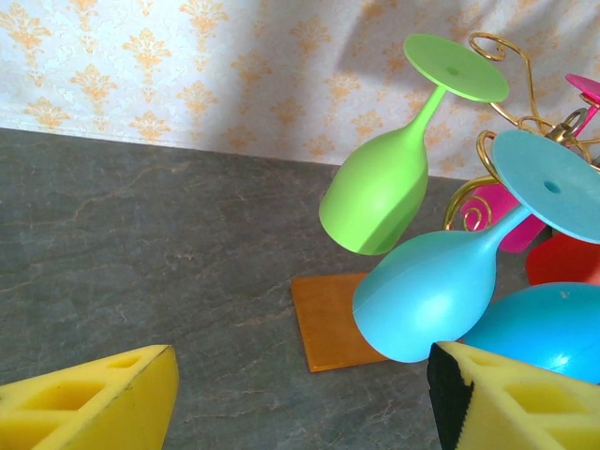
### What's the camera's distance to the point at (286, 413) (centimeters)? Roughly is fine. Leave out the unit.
41

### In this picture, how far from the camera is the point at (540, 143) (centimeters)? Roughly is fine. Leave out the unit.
20

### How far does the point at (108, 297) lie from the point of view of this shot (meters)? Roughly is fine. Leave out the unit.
0.43

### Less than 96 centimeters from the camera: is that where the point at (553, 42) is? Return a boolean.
true

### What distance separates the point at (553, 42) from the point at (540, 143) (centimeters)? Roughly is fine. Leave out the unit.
51

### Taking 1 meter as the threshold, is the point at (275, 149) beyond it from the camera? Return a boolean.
false

